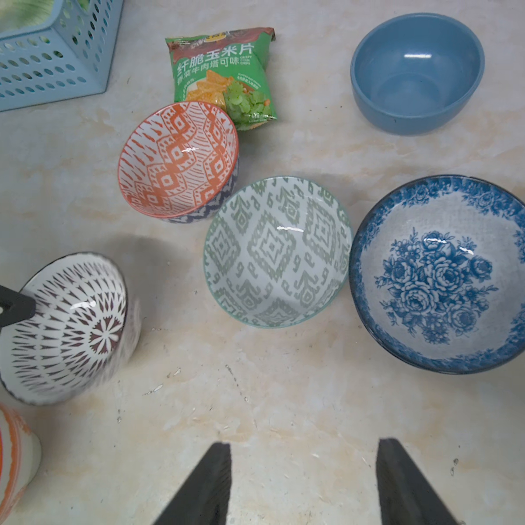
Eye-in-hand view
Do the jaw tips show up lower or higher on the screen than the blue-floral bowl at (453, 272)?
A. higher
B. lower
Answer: B.
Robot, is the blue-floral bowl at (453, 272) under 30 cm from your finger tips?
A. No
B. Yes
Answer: B.
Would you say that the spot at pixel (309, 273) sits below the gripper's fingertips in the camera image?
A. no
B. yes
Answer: A.
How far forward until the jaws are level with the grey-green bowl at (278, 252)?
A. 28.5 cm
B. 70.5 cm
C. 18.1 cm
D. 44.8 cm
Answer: C.
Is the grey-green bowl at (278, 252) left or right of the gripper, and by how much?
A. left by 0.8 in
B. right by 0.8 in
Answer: A.
